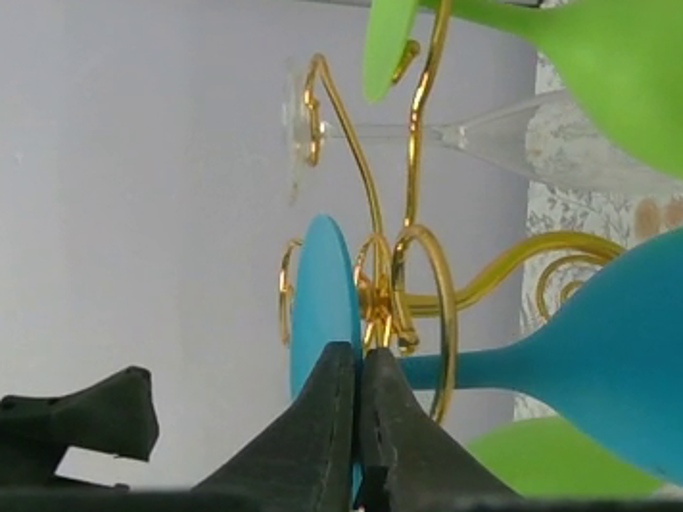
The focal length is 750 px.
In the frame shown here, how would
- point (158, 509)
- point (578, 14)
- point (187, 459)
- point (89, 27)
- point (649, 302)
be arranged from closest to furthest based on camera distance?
point (158, 509)
point (649, 302)
point (578, 14)
point (89, 27)
point (187, 459)

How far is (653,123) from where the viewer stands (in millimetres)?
244

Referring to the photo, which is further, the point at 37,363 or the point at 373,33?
the point at 37,363

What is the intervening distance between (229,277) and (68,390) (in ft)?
0.74

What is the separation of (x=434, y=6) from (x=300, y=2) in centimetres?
69.8

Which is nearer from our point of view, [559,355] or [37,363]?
[559,355]

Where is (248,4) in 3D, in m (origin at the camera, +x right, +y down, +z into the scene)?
(-0.107, -0.290, 0.871)

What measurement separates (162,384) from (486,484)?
85.7 centimetres

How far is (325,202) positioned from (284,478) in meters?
0.84

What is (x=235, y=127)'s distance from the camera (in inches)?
34.71

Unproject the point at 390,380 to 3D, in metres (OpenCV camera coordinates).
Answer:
(0.008, 0.019, 0.115)

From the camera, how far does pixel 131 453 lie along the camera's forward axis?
1.507 feet

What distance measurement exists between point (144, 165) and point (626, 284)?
0.75m

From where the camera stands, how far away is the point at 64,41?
0.84 metres

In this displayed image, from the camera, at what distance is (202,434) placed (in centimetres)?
91.1

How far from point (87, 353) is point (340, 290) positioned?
0.79 meters

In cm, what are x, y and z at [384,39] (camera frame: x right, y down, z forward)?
(1.4, -7.1, 24.8)

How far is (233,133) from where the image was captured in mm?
883

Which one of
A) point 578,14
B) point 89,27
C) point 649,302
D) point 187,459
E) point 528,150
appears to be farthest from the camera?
point 187,459

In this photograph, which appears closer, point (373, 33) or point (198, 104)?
point (373, 33)

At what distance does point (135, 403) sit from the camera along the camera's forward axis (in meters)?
0.43

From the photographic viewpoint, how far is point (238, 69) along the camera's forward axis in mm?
876

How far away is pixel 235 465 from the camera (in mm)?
85
